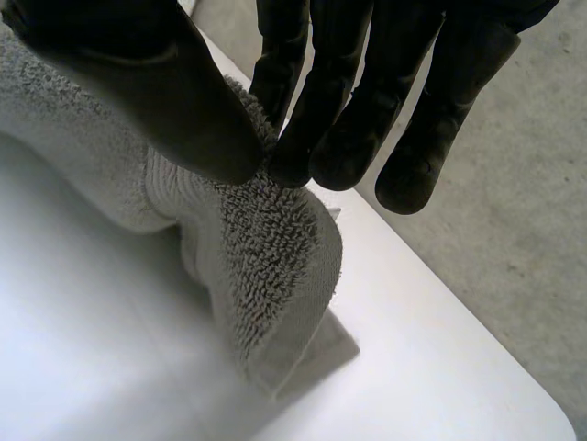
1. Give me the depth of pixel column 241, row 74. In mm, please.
892 millimetres.
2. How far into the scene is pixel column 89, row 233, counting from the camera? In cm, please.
32.1 centimetres.
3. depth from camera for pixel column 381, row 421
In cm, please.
35.2 centimetres.
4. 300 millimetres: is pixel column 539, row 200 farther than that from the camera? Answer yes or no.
Yes.
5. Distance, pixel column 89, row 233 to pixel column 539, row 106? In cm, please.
64.4 centimetres.
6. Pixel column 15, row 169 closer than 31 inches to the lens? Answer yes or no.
Yes.
